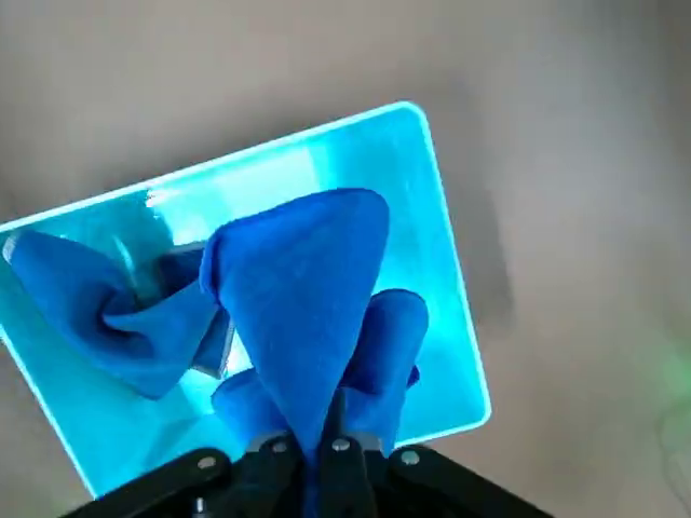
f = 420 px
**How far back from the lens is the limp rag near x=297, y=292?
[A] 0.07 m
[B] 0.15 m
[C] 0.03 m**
B

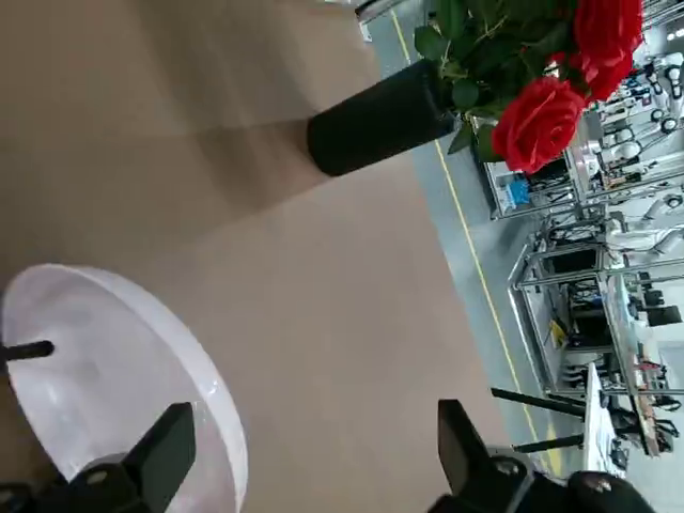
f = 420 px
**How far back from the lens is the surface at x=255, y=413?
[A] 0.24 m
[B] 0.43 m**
B

